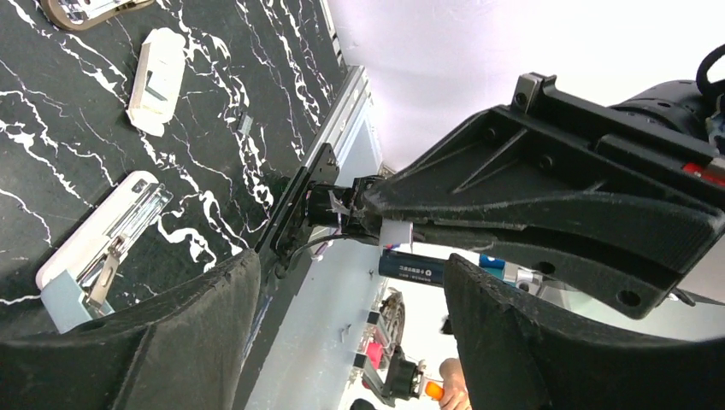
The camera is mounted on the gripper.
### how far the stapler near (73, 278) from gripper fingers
7.6 in

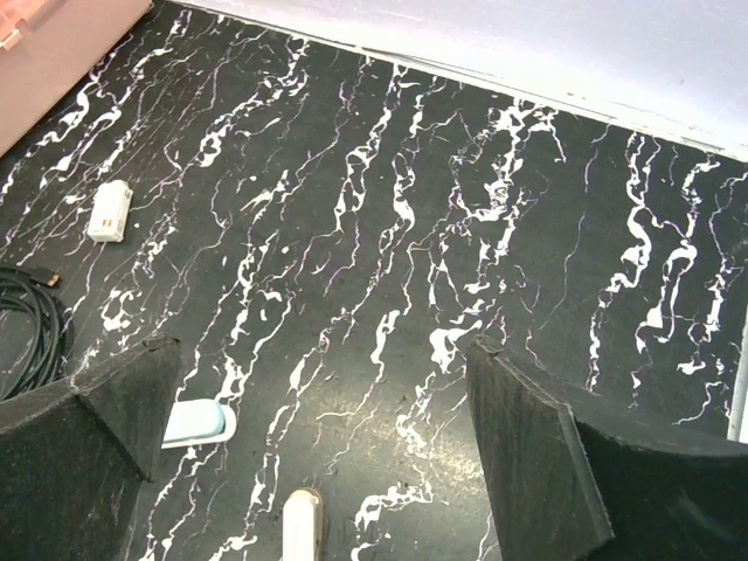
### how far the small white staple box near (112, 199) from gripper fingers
16.8 in

